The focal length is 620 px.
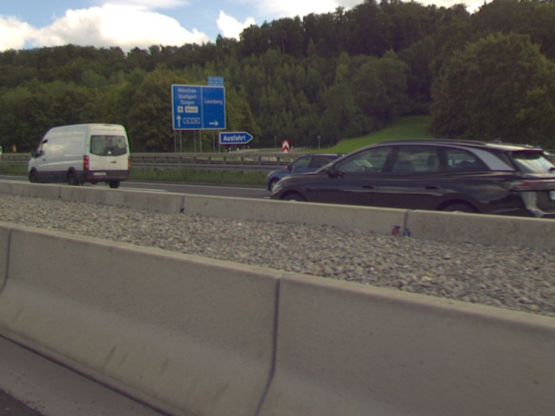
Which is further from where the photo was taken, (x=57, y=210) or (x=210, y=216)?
(x=57, y=210)

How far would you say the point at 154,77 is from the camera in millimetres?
78437

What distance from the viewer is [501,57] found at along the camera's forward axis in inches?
1631

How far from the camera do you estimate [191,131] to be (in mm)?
59300

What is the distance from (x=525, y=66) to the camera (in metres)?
39.8

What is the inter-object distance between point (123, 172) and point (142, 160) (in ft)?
2.81

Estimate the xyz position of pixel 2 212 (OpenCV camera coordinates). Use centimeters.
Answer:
(-370, 4, 878)

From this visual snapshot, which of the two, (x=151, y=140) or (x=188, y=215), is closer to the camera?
(x=188, y=215)

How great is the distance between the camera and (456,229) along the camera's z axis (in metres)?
5.28

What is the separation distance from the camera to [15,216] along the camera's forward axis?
26.8 ft

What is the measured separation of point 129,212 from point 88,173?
16.8m

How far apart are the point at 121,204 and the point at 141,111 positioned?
70.5 metres

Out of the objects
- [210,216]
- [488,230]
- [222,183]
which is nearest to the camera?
[488,230]

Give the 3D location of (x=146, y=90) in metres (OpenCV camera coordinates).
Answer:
(-16.78, -14.84, 80.44)

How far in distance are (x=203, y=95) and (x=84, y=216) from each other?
175 feet

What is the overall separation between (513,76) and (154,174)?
1077 inches

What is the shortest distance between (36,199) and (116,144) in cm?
1210

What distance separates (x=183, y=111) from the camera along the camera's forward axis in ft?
193

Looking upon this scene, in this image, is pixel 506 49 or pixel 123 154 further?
pixel 506 49

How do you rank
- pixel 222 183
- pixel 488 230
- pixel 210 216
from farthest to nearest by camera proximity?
pixel 222 183 → pixel 210 216 → pixel 488 230

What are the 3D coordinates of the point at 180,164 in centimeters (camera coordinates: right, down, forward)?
(-521, -235, 3403)

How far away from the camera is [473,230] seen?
5098mm

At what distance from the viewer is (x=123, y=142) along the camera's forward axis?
23.0 metres
